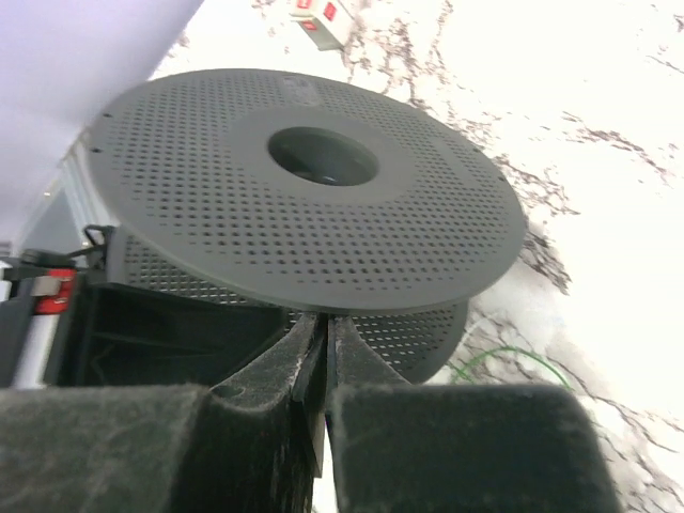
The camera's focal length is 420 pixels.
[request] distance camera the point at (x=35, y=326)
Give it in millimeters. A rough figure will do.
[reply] Roughly 133mm.
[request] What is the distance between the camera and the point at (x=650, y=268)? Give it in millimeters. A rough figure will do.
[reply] Roughly 268mm.
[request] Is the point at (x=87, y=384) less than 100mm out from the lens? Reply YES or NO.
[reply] NO.
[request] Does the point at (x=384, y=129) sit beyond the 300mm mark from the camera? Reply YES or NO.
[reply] NO.
